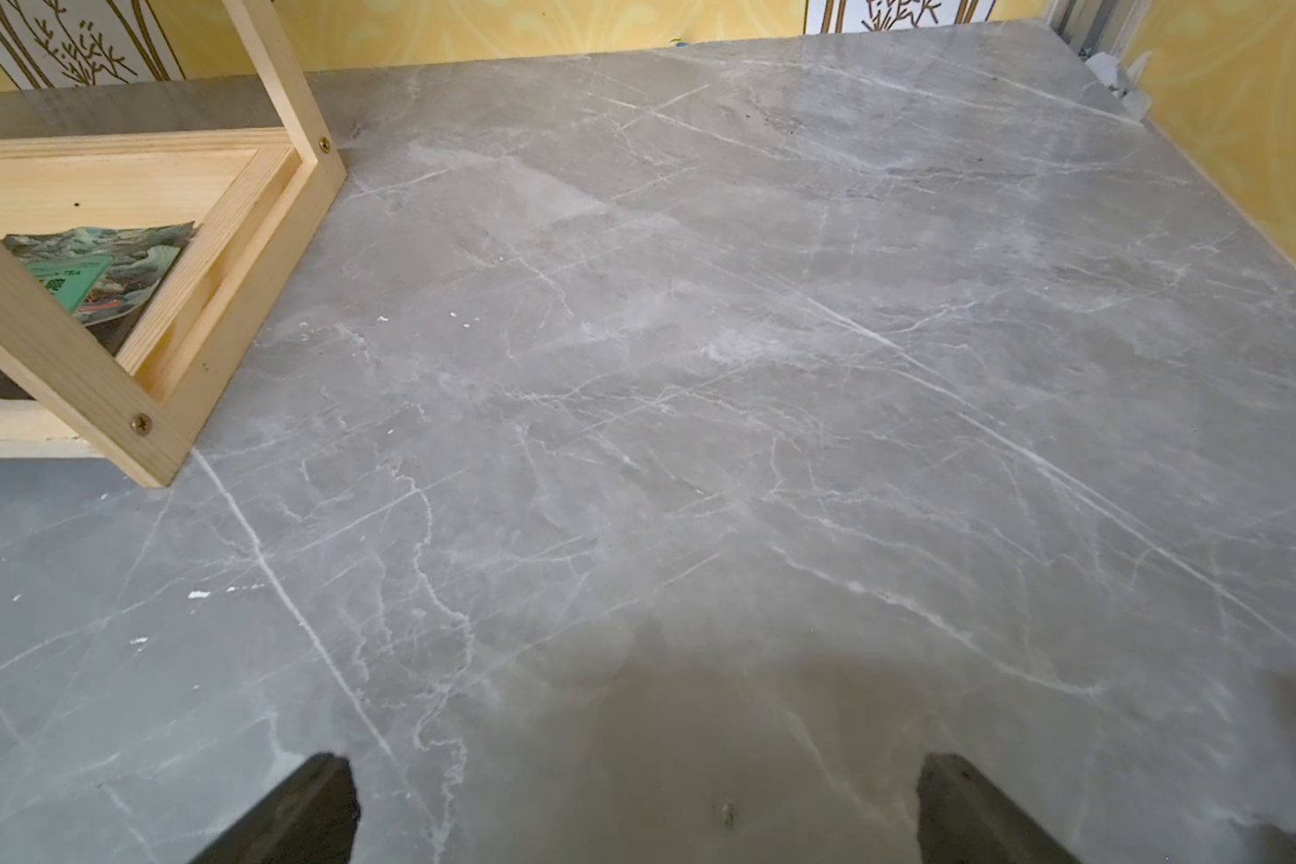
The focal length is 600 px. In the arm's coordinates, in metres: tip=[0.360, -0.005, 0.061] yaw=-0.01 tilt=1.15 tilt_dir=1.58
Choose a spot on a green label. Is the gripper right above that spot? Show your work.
Green label: at (72, 276)
Spot straight below the gripper: (640, 844)
Offset right in the image ≈ -0.218 m
Offset up in the image ≈ 0.171 m
Image right, in the arm's axes = (cos(yaw), sin(yaw)) = (cos(-0.01), sin(-0.01)) = (1.000, -0.010)
Image up, in the arm's axes = (-sin(yaw), cos(yaw)) = (0.010, 1.000)
Move = offset right * image right + offset up * image up = -0.218 * (1.000, -0.010) + 0.171 * (0.010, 1.000) = (-0.216, 0.173) m
Goal = tip + move = (0.360, -0.005) + (-0.216, 0.173) = (0.144, 0.168) m
Distance to move = sqrt((-0.216)^2 + 0.173^2) = 0.277 m
Lined up (within 0.02 m)? 0.277 >= 0.02, so no
